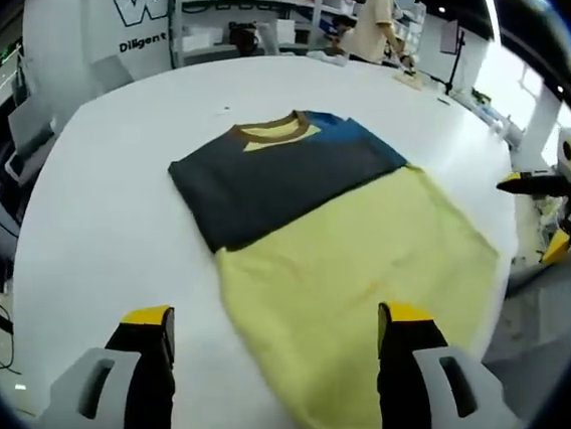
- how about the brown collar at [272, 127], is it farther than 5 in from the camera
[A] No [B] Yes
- B
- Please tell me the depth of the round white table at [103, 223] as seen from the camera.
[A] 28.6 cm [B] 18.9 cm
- B
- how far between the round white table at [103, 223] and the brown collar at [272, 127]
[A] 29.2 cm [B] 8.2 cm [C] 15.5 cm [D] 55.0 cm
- A
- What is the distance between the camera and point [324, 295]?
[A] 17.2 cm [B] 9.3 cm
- A
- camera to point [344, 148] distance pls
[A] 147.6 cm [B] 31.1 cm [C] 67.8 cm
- B
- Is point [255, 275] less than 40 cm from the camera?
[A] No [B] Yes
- B
